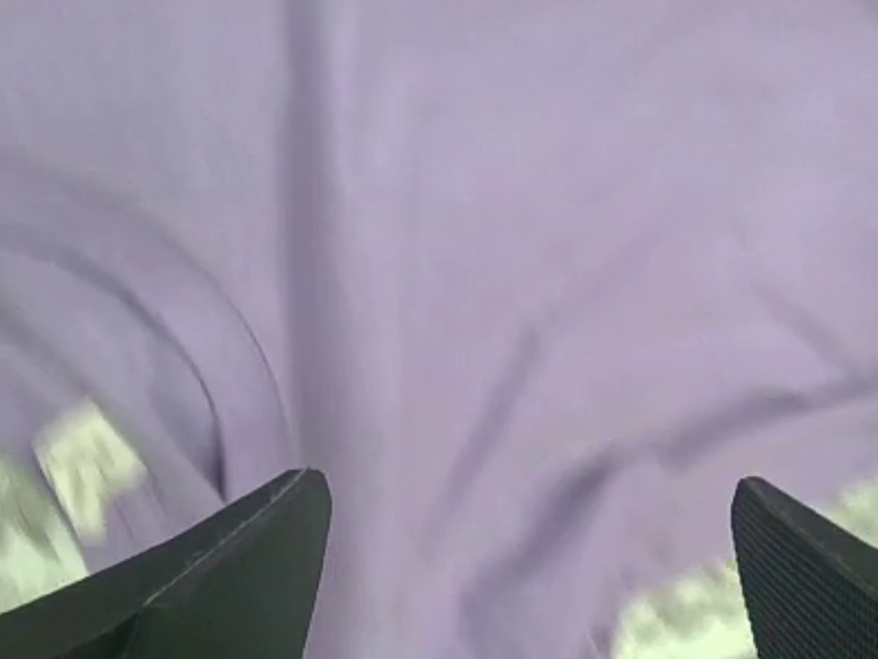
lateral move to align with the fabric at (555, 192) = right 0.4 inches
the fabric at (555, 192) forward separation from the jaw tips along the tool axis = 6.9 inches
